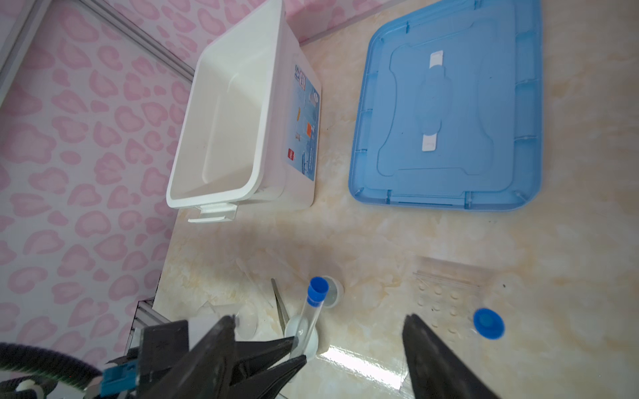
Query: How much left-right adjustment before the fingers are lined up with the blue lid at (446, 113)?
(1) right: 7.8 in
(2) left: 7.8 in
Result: 1
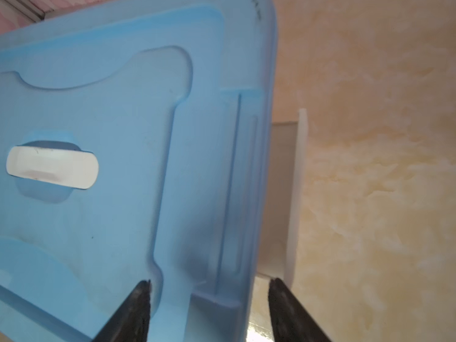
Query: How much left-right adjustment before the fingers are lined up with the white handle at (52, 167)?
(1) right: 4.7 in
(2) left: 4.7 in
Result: 2
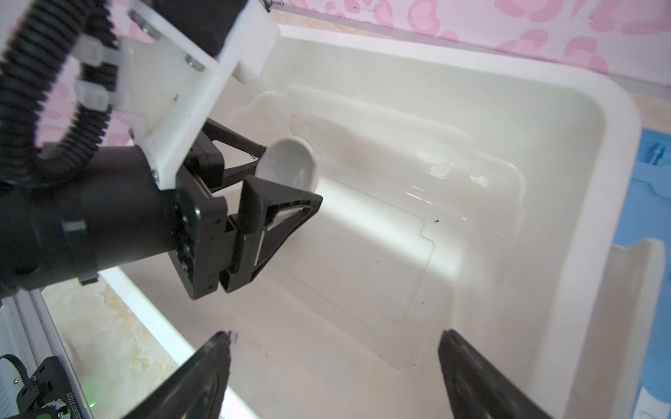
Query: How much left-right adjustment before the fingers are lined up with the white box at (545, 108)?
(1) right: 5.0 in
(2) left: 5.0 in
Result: 1
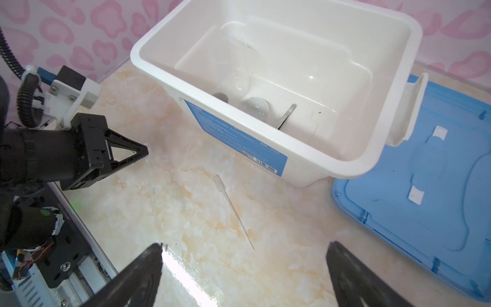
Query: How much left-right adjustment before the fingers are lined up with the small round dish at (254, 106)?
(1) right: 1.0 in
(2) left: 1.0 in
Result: 1
